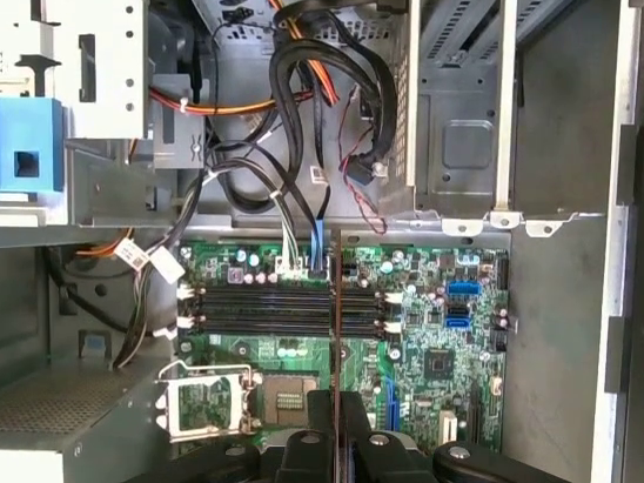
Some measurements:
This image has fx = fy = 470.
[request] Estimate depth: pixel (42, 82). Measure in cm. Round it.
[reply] Maybe 20 centimeters.
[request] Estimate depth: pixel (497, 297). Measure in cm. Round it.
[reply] Maybe 34 centimeters.
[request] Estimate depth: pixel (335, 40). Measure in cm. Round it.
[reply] Maybe 34 centimeters.
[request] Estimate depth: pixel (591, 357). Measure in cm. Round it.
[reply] Maybe 24 centimeters.
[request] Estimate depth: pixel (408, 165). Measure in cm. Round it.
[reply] Maybe 21 centimeters.
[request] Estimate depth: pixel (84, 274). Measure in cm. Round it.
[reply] Maybe 35 centimeters.
